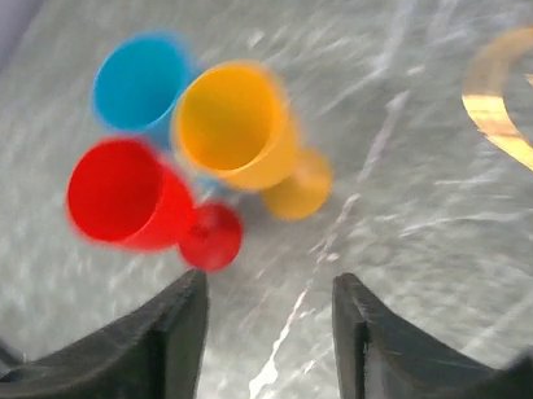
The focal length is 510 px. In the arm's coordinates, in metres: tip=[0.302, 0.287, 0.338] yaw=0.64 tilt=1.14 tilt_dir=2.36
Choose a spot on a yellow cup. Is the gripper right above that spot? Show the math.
Yellow cup: pixel (235, 126)
Going straight down, the gripper lands at: (398, 323)
Error right in the picture ≈ -0.113 m
Error up in the picture ≈ 0.155 m
Picture right, in the arm's axes = (cos(yaw), sin(yaw)) = (cos(0.64), sin(0.64)) = (0.802, 0.597)
Picture up, in the arm's axes = (-sin(yaw), cos(yaw)) = (-0.597, 0.802)
Move = error right * picture right + error up * picture up = -0.113 * (0.802, 0.597) + 0.155 * (-0.597, 0.802) = (-0.183, 0.057) m
Target = tip + move = (0.302, 0.287) + (-0.183, 0.057) = (0.119, 0.344) m
Length of the move = sqrt((-0.183)^2 + 0.057^2) = 0.192 m
Lined up (within 0.02 m)? 0.192 >= 0.02, so no
